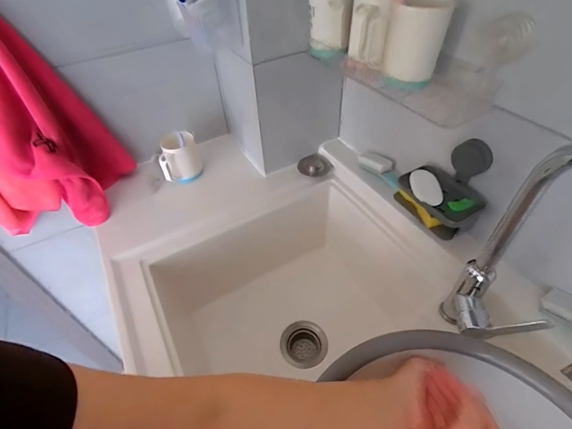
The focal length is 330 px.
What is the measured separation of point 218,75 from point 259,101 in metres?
0.114

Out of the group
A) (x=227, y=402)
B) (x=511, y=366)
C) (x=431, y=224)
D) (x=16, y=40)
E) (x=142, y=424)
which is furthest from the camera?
(x=16, y=40)

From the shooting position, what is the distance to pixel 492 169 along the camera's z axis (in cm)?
59.8

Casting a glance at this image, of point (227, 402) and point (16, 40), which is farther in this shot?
point (16, 40)

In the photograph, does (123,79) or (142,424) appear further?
(123,79)

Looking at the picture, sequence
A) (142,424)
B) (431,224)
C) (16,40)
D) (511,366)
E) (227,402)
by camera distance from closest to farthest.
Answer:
(142,424), (227,402), (511,366), (431,224), (16,40)

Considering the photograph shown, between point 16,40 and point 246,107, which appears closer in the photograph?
point 16,40

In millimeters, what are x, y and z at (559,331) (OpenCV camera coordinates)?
(403, 173, 480)

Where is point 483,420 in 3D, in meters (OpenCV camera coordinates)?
(0.191, 0.199, 0.314)

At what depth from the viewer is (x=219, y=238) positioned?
735 mm

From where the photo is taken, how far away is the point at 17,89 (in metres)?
0.669

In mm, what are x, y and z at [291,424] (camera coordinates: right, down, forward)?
(6, 201, 311)

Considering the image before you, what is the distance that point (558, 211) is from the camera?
1.643 ft

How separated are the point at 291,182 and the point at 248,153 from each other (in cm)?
25.0

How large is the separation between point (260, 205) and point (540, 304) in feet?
1.812

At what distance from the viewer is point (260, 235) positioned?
2.528ft

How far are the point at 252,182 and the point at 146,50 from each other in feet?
1.232

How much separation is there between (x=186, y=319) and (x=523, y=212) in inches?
28.56

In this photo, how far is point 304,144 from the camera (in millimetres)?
990

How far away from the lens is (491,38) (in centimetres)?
42.6

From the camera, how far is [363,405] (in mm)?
346

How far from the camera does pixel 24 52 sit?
25.22 inches

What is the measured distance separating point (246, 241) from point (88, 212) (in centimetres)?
36.8
